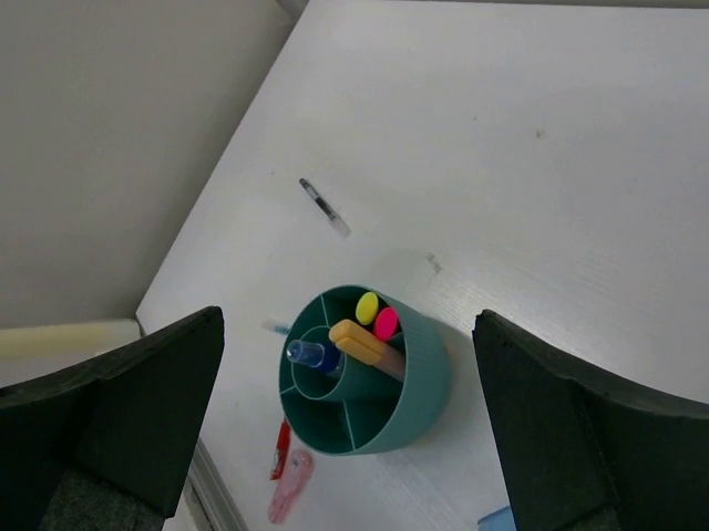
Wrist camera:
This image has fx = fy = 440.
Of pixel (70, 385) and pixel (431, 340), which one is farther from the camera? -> Checking pixel (431, 340) against pixel (70, 385), the farther from the camera turns out to be pixel (431, 340).
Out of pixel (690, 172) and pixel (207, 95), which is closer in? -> Of pixel (690, 172) and pixel (207, 95), the camera is closer to pixel (690, 172).
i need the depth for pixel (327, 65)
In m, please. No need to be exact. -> The camera's distance to pixel (327, 65) comes out to 0.71 metres.
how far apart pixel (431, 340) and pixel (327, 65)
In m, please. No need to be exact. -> Pixel (431, 340) and pixel (327, 65) sit about 0.52 metres from each other.
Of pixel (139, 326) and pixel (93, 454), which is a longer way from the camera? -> Between pixel (93, 454) and pixel (139, 326), the one that lies farther from the camera is pixel (139, 326).
